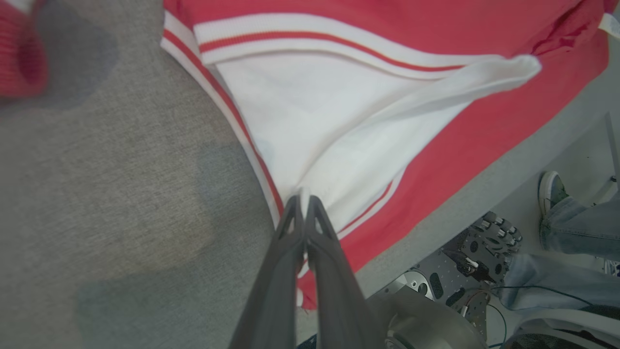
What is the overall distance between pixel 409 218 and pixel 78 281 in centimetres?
18.6

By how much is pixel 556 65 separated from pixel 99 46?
0.335 metres

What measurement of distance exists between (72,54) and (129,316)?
126 millimetres

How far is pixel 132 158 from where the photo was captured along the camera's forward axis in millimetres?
111

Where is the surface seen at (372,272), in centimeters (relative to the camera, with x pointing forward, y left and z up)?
(17.8, -4.6, -7.5)

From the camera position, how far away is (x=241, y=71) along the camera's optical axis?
11.4cm

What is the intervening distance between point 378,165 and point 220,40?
10.1 centimetres

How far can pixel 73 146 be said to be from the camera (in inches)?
4.08

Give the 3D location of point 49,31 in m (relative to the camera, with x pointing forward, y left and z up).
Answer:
(0.098, 0.116, 0.062)

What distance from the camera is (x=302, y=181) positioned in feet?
0.410

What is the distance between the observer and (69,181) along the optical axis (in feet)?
0.340

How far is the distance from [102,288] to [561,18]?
0.384 meters

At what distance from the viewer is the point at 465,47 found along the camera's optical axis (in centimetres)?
15.8

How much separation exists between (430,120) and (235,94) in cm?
11.6

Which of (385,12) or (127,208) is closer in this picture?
(127,208)

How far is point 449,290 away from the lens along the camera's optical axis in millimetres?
530

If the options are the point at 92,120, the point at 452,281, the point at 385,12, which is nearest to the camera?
the point at 92,120

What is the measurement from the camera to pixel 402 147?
0.143m

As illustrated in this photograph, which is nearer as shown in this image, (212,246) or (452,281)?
(212,246)

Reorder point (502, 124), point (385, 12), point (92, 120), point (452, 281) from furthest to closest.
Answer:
point (452, 281), point (502, 124), point (385, 12), point (92, 120)

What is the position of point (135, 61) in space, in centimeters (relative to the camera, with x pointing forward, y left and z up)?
(11.0, 8.1, 5.1)

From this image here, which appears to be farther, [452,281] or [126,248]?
[452,281]

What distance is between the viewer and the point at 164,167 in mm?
116
